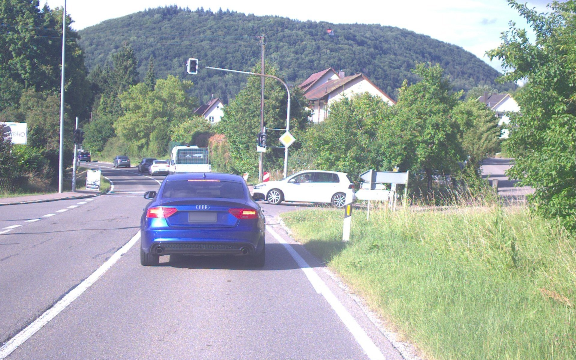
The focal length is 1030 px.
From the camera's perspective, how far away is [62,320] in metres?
9.83

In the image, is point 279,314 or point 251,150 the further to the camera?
point 251,150

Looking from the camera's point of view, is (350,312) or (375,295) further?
(375,295)

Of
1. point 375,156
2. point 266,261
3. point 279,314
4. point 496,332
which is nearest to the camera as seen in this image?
point 496,332

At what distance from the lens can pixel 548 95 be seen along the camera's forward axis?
1514 cm

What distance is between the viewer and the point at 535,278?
11.5 m

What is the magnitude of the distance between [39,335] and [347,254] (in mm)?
7607

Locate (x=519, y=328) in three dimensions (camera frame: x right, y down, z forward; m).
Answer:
(1.88, 1.22, 8.29)

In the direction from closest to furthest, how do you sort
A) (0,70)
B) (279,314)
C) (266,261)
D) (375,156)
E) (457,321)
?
(457,321), (279,314), (266,261), (375,156), (0,70)

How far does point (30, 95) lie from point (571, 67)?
2466 inches

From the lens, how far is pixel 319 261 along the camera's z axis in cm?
1613

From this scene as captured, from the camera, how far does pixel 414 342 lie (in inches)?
347

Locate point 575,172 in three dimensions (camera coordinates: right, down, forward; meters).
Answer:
(3.94, -0.05, 14.01)

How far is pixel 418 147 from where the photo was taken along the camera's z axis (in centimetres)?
4557

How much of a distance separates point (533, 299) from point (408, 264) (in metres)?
2.49

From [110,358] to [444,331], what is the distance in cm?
272

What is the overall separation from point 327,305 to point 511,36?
6130 mm

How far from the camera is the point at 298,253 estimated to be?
1744 cm

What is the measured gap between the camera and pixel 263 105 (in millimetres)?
71968

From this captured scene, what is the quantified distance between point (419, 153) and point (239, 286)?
114ft

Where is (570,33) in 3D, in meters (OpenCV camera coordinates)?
(4.55, -2.27, 16.43)

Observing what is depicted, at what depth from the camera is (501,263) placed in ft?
44.4
